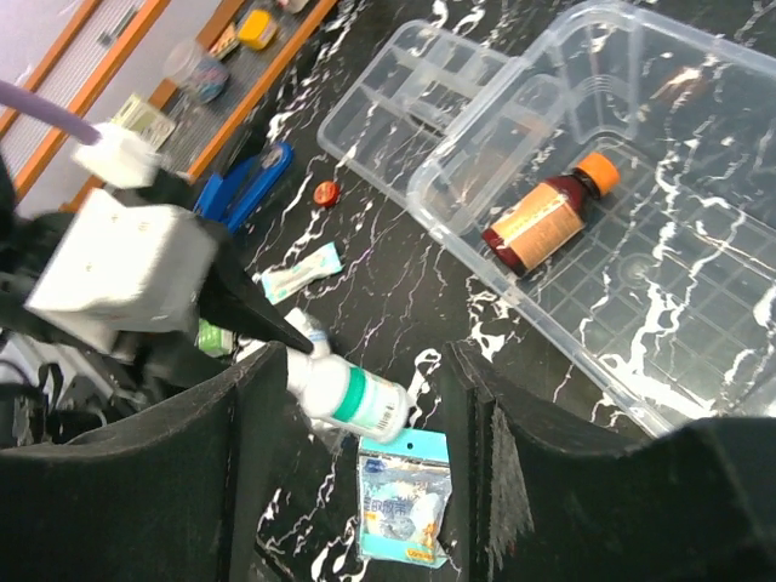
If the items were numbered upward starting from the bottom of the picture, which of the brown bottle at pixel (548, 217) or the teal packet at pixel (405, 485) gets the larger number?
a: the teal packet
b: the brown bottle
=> b
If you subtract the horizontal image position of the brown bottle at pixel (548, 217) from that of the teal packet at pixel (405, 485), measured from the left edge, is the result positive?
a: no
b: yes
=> a
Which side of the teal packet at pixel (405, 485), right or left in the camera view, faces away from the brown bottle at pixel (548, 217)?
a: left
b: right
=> a
